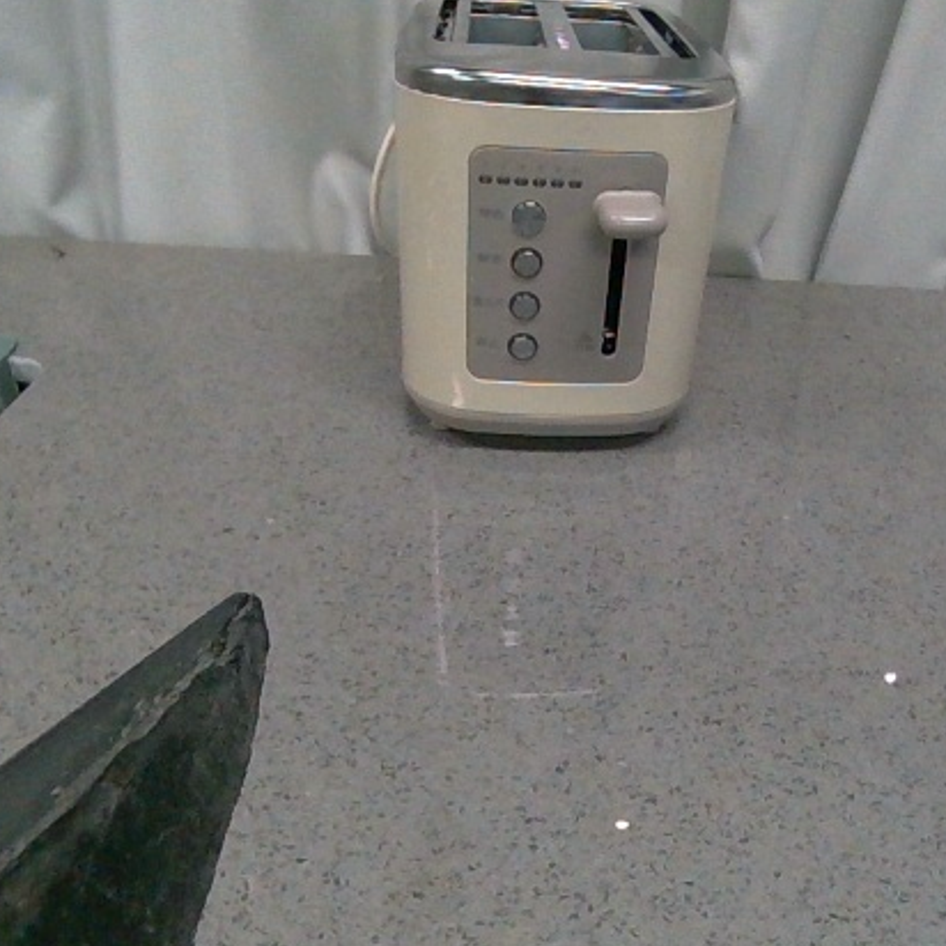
Give the along-axis distance from the fingertip plane to the cream toaster seen at (561, 122). Reply in plain English.
Something like 32.7 cm.
Tell me the sideways distance I'd have to cover to line up with the cream toaster seen at (561, 122). Reply in plain English.
Should be 0.6 cm to the left.
